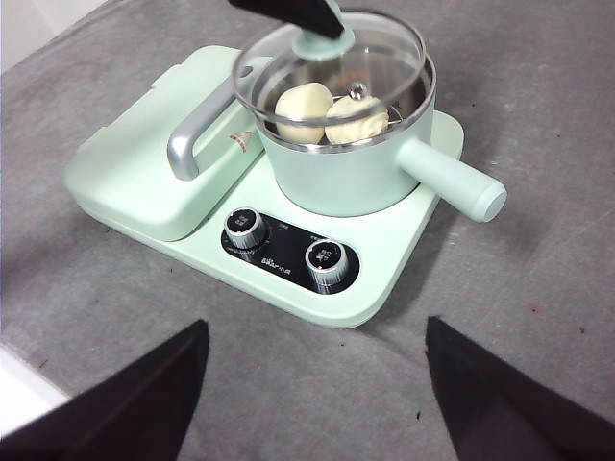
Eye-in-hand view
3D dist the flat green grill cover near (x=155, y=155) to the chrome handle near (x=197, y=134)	6.5 centimetres
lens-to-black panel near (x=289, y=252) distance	36.8 centimetres
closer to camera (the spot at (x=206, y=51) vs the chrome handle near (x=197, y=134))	The chrome handle near (x=197, y=134)
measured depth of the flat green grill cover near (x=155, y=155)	42.3 centimetres
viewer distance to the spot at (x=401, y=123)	32.1 centimetres
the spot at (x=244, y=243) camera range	37.1 centimetres
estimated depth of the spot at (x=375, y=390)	34.4 centimetres
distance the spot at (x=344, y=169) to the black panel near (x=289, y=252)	8.6 centimetres
